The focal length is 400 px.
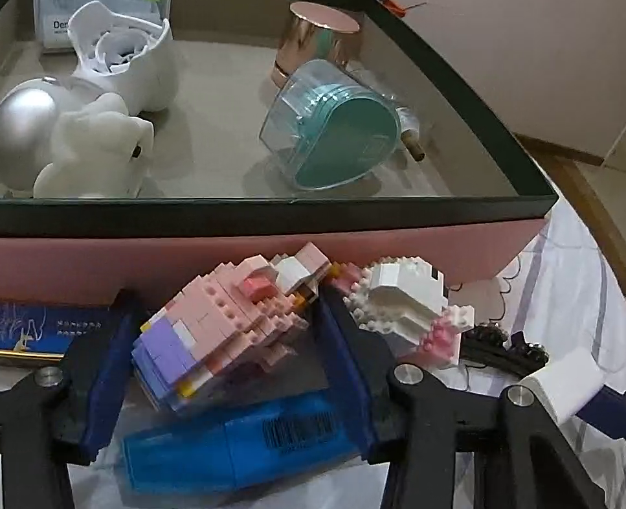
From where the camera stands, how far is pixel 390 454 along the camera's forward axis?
0.075 m

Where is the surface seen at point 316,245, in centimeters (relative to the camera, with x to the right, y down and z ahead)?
(0.1, -0.3, 12.1)

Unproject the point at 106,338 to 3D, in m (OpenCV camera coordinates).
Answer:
(-0.049, 0.022, 0.087)

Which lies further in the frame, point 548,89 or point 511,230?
point 548,89

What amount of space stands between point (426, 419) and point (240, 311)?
0.049m

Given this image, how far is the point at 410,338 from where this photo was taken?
11.8 centimetres

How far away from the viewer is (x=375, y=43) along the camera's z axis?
0.921 feet

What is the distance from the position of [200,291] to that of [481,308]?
0.485 ft

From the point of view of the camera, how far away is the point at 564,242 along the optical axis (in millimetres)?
249

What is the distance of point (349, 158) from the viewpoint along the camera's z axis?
17.9cm

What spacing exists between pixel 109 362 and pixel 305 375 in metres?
0.076

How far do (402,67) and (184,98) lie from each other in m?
0.154

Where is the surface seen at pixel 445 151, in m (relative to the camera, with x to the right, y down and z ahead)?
(0.083, -0.059, 0.229)

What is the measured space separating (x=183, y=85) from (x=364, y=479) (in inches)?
8.71

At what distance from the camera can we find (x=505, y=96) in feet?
5.660

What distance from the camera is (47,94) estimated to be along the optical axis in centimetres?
11.2

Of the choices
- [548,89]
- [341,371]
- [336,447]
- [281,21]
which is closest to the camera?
[341,371]

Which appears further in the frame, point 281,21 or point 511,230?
point 281,21

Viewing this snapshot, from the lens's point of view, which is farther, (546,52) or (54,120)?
(546,52)

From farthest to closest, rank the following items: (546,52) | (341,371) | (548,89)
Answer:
(548,89) → (546,52) → (341,371)

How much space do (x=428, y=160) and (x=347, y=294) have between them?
153mm

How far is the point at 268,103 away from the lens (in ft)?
0.742

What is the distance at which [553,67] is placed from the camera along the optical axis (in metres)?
1.642
